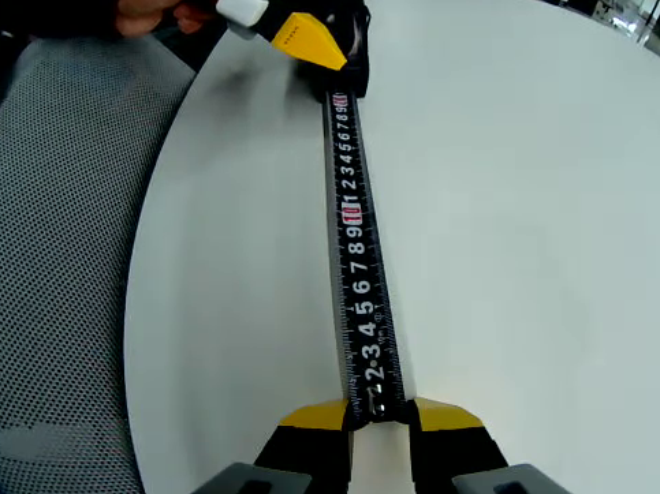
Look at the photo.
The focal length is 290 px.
Give your best guess for how wide the tape measure at <366, 332> is. Answer in a sentence.
The span of the tape measure at <366, 332> from edge to edge is 2.3 cm.
What's the camera depth reading for the tape measure at <366, 332>? Answer in a sentence.
From the viewpoint of this photo, the tape measure at <366, 332> is 12.0 cm away.
